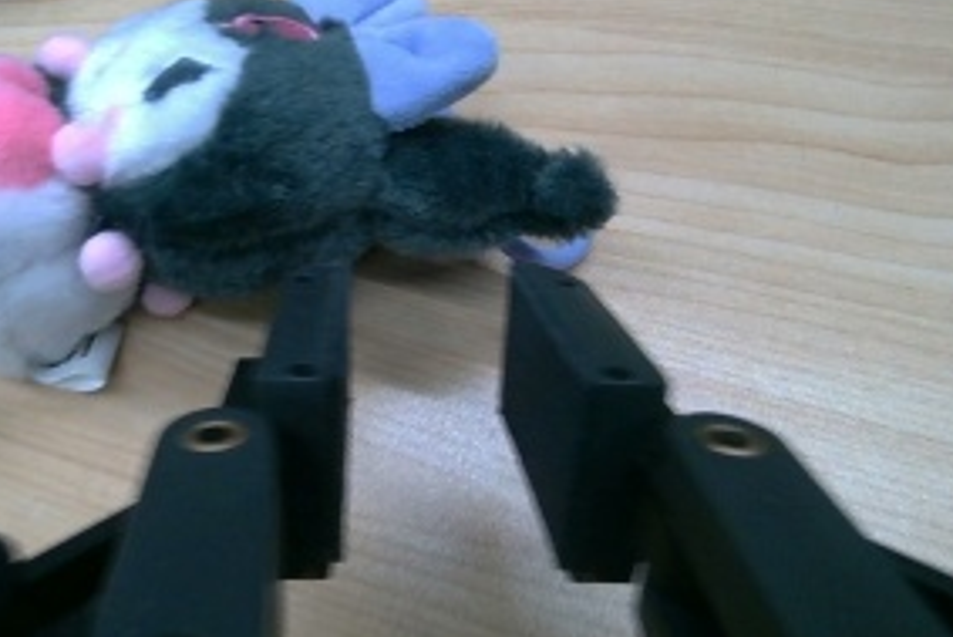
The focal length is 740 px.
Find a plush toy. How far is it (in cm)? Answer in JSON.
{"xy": [223, 146], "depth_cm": 12.1}
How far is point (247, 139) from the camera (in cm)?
12.1
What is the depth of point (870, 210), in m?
0.158
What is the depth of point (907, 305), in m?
0.144
